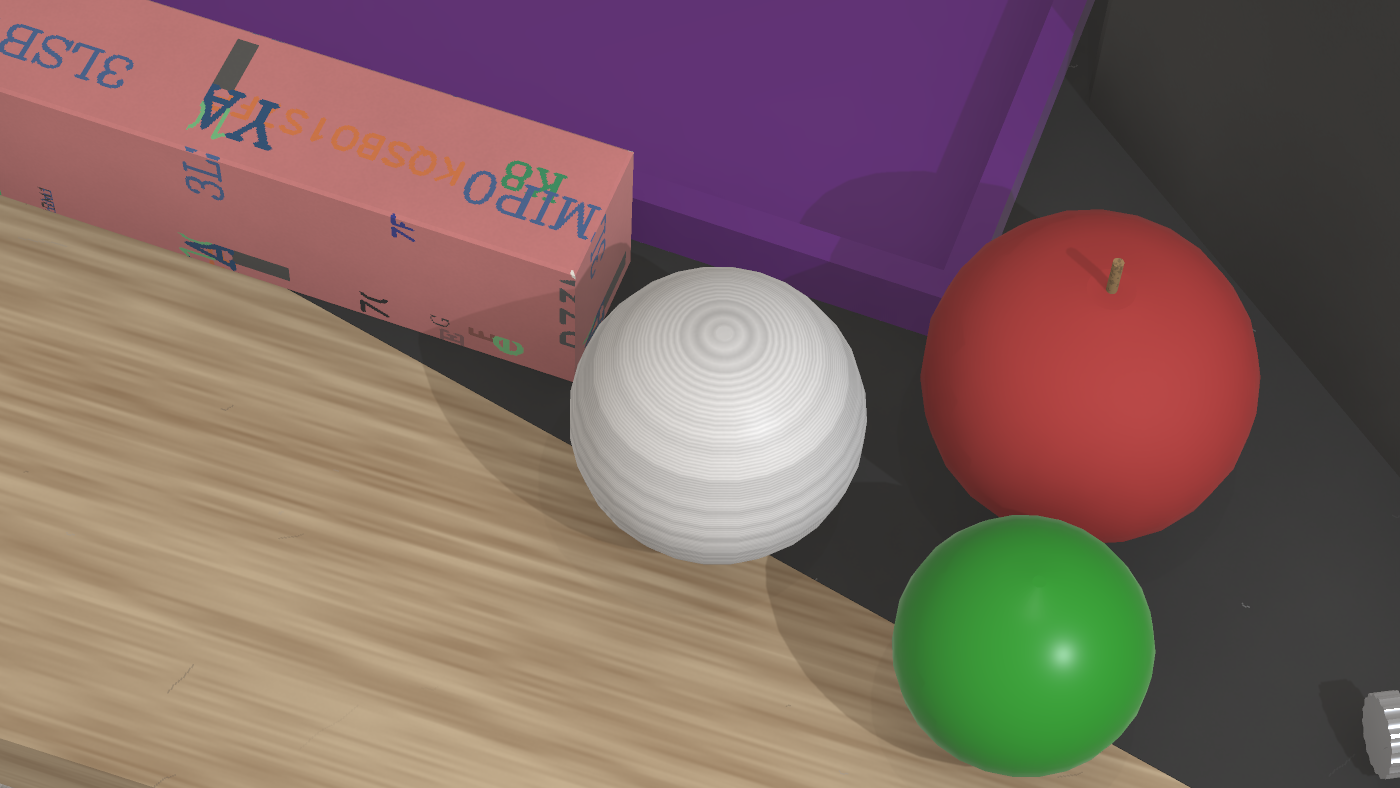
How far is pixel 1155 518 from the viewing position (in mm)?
708

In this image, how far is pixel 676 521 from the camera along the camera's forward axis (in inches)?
27.35

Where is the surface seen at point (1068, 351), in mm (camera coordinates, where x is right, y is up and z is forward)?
(79, 9, 689)

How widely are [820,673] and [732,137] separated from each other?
0.491 feet

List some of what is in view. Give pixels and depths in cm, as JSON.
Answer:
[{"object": "ball", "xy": [1023, 646], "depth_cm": 66.6}]

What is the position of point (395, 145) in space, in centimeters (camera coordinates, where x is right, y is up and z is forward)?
(-7.0, 5.7, 73.9)

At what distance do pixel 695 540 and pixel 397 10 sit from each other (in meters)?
0.19

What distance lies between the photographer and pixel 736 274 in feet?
2.32

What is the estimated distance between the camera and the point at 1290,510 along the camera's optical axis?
0.75 meters

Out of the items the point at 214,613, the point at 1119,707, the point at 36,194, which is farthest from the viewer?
the point at 36,194

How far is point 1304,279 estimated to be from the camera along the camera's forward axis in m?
0.75

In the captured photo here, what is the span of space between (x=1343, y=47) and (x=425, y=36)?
0.789ft

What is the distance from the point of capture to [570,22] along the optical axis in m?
0.82

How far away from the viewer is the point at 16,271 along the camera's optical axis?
0.77 metres

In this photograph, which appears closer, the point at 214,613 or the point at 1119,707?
the point at 1119,707

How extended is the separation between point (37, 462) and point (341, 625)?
0.08 meters

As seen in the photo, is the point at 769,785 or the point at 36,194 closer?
the point at 769,785

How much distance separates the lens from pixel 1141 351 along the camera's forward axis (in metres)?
0.69
